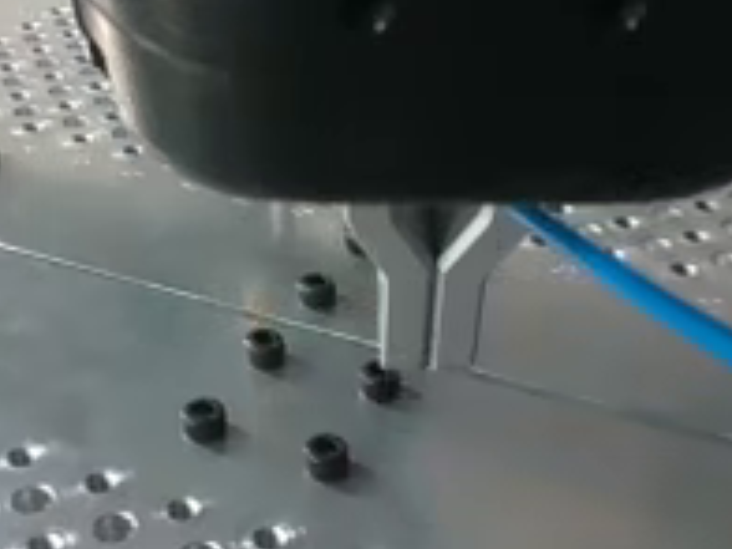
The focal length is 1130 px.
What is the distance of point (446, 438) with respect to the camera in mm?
253

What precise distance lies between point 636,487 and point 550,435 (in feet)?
0.08

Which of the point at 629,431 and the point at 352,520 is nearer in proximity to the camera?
the point at 352,520

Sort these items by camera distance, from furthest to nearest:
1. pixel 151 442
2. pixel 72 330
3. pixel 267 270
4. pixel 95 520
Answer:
pixel 267 270 → pixel 72 330 → pixel 151 442 → pixel 95 520

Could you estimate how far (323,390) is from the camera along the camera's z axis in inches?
10.52

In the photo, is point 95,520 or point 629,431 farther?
point 629,431

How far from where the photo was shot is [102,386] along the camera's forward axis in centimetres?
26.7

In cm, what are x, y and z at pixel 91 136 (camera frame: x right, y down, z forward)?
(-9.3, -4.7, 38.3)

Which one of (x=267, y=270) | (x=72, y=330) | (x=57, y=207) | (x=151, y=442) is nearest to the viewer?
(x=151, y=442)

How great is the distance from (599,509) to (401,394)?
0.06 m

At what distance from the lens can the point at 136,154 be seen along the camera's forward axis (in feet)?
1.23

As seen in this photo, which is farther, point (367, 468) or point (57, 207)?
point (57, 207)

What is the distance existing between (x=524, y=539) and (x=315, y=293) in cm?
9.5

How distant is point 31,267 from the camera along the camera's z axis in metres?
0.31

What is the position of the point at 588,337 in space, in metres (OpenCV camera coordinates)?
(0.056, 0.016, 0.288)

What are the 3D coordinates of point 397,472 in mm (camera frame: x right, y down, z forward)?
(7, 43, 244)

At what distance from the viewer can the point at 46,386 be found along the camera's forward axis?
0.27 meters

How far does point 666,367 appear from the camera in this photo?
27.8 centimetres

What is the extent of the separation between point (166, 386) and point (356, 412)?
4.6cm

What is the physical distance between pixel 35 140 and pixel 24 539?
188 millimetres

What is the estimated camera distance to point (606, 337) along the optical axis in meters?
0.29

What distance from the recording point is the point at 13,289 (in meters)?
0.30

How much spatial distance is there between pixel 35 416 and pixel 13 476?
0.066ft
